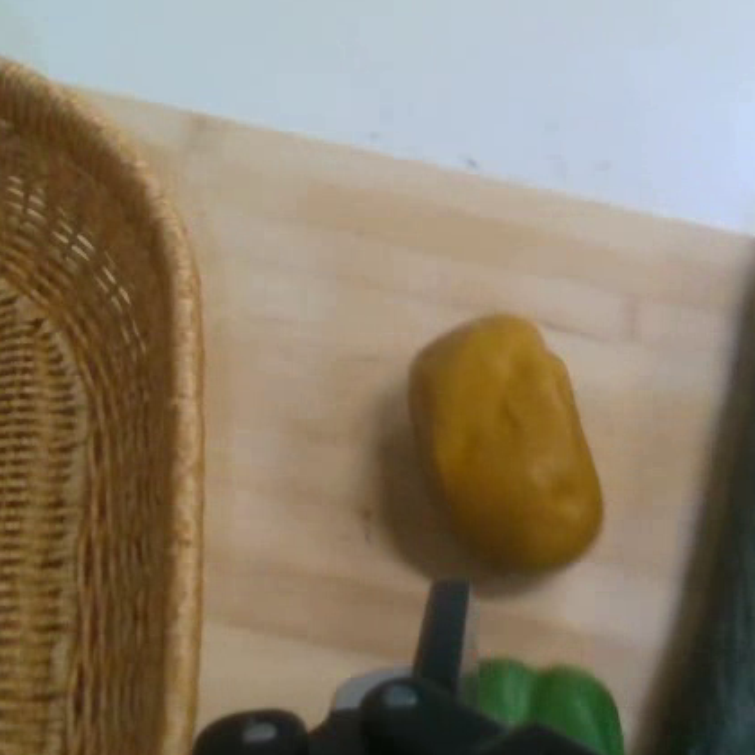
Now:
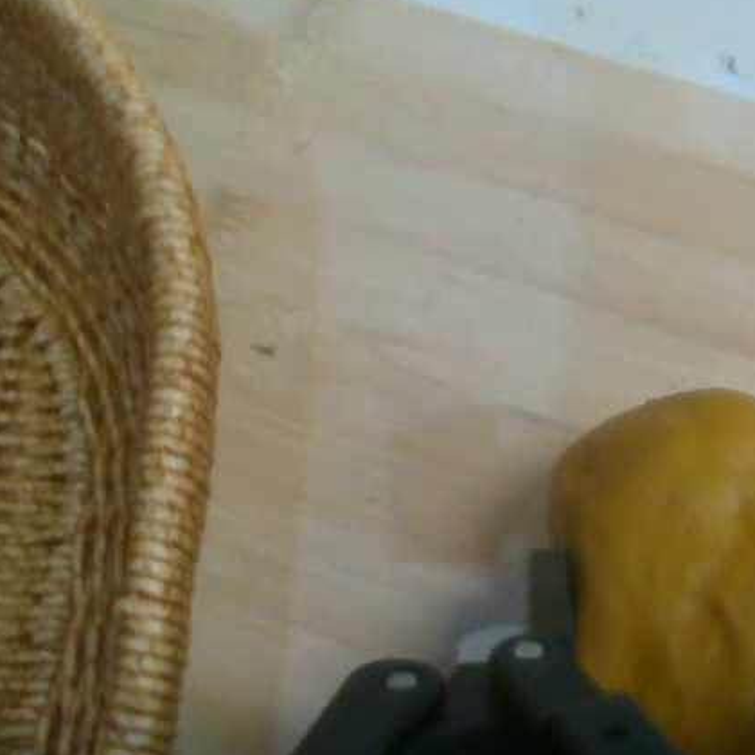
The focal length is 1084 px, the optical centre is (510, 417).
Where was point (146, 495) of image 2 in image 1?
[179, 348]
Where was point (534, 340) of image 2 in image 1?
[368, 316]
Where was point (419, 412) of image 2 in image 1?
[300, 361]
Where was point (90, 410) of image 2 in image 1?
[88, 369]
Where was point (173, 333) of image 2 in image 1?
[181, 272]
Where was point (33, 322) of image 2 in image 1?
[39, 322]
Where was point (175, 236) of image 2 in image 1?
[175, 225]
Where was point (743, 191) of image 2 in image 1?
[486, 227]
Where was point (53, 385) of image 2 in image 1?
[58, 358]
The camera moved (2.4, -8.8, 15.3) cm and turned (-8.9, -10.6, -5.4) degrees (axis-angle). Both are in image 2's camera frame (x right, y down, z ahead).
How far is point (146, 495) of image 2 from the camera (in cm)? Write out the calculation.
Same point in image 1: (179, 348)
Lens distortion: small
Without the rotation = (179, 348) rotated by (8.9, 10.6, 5.4) degrees = (399, 160)
Shift in y = 160 - 495 = -335 px
Pixels from centre = 160 - 417 = -257 px
Depth = (focal length × move down - pixels from centre × move ahead) / shift = (1084 × (-8.8) - (-257) × 15.3) / (-335) = (-9539.2 - (-3932.1)) / (-335) = -5607.1 / (-335) = 16.7 cm
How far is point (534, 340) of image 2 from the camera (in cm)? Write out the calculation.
Same point in image 1: (368, 316)
Lens distortion: small
Without the rotation = (368, 316) rotated by (8.9, 10.6, 5.4) degrees = (587, 139)
Shift in y = 139 - 340 = -201 px
Pixels from centre = 139 - 417 = -278 px
Depth = (focal length × move down - pixels from centre × move ahead) / shift = (1084 × (-8.8) - (-278) × 15.3) / (-201) = (-9539.2 - (-4253.4)) / (-201) = -5285.8 / (-201) = 26.3 cm
